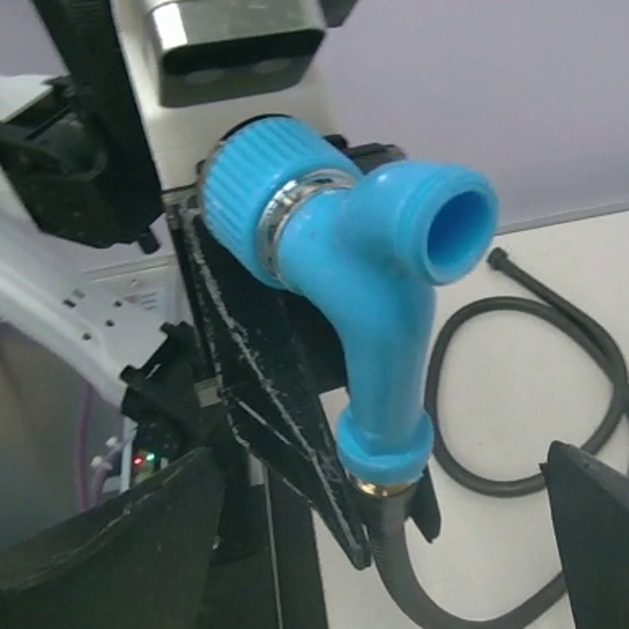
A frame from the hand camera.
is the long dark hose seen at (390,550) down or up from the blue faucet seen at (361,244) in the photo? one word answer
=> Down
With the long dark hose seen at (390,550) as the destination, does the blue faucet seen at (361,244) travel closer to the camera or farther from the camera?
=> Farther
